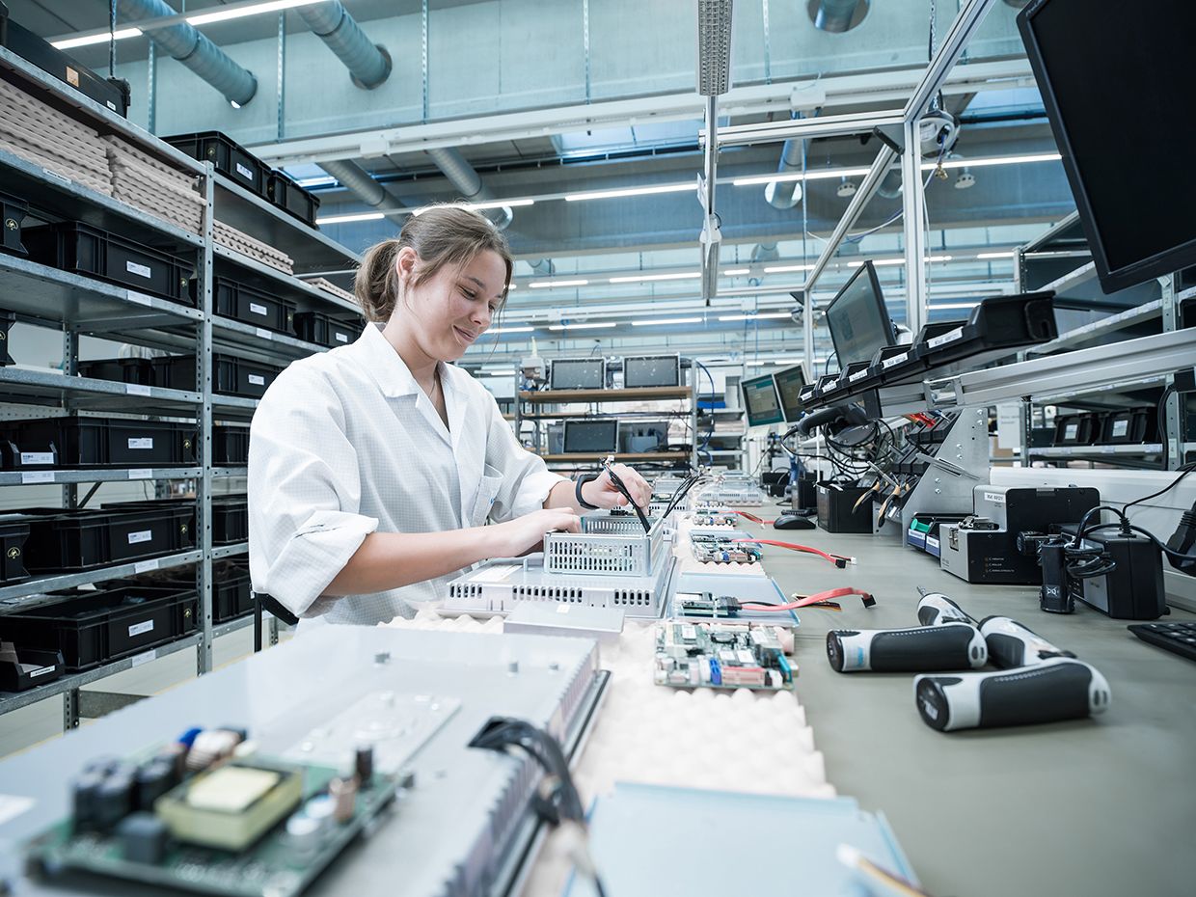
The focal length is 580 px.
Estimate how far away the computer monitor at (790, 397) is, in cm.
346.2
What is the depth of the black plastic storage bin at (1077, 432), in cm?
348.2
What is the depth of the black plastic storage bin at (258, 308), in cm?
240.8
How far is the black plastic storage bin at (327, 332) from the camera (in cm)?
282.8
